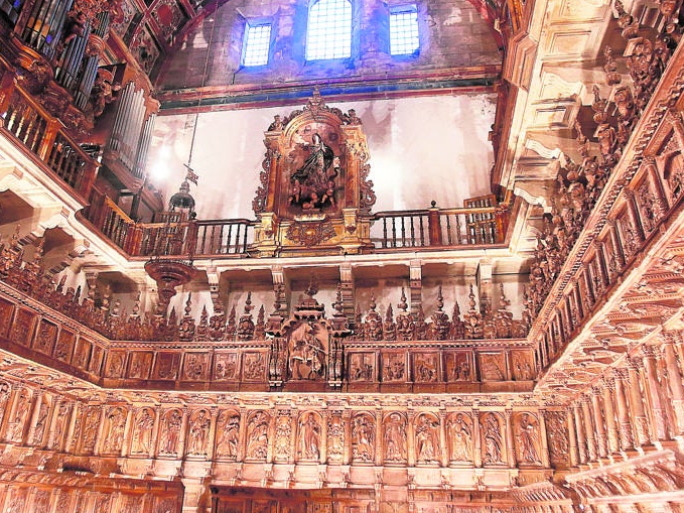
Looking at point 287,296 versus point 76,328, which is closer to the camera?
point 76,328

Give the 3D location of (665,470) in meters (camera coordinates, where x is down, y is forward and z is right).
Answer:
(1.92, 4.72, 2.90)

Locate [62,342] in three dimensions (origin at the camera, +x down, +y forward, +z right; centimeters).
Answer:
(145, 875, -472)

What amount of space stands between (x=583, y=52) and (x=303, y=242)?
682 cm

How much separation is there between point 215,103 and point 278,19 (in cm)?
386

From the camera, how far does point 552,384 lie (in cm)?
786

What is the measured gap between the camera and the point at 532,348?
8.97m

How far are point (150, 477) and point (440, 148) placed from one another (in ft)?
33.8

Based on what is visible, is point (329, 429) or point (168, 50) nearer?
point (329, 429)

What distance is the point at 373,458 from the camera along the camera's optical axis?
9.42 metres

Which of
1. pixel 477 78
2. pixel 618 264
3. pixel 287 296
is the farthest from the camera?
pixel 477 78

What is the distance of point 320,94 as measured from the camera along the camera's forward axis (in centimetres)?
1477

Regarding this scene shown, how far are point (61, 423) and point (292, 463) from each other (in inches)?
170

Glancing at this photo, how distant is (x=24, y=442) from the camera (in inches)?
340

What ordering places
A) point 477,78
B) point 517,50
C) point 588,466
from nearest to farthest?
point 517,50 < point 588,466 < point 477,78

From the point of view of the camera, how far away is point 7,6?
9.21 metres

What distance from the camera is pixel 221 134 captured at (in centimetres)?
1521

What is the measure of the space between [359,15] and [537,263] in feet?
39.5

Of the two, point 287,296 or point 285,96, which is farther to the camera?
point 285,96

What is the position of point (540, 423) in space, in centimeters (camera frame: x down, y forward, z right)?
(293, 918, 347)

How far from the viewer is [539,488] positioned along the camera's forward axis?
8.20 meters

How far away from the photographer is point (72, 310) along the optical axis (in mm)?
9041

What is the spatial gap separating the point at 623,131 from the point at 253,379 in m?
7.25
